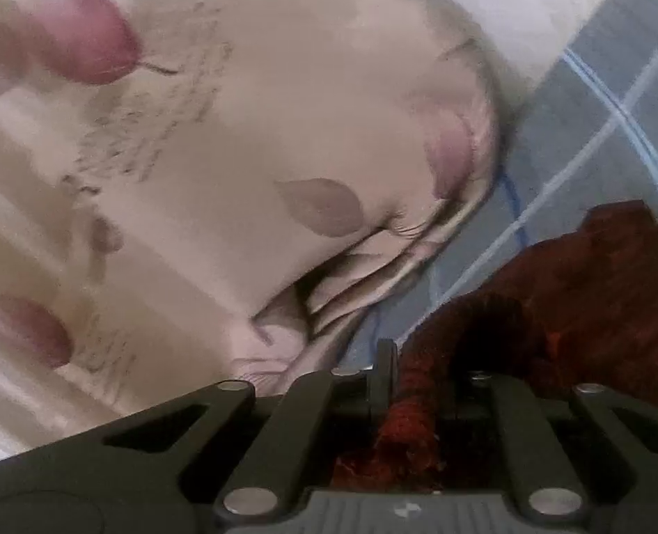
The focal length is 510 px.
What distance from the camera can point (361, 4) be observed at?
13.17 inches

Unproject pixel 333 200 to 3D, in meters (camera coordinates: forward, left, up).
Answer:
(0.471, -0.004, 0.060)

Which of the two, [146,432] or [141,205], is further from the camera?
[141,205]

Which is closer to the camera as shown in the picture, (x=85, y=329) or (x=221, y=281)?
(x=221, y=281)

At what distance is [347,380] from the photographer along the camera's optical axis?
0.096 m

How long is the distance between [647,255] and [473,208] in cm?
21.9

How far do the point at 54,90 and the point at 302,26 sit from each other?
22.8 centimetres

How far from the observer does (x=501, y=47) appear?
0.350 m

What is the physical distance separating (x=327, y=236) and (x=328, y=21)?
0.639ft

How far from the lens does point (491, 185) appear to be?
37.4cm

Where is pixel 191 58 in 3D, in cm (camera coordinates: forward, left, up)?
(40.7, 12.2, 17.4)

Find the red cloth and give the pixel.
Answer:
(607,313)

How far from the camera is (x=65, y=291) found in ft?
2.076

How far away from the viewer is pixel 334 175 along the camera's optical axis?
0.461 meters

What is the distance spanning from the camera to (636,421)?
0.237 feet

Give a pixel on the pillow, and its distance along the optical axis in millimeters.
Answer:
(168,125), 420 millimeters

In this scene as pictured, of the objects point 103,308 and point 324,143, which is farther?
point 103,308

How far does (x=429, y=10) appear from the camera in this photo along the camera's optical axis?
325 millimetres

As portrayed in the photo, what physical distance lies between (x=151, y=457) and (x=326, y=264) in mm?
450
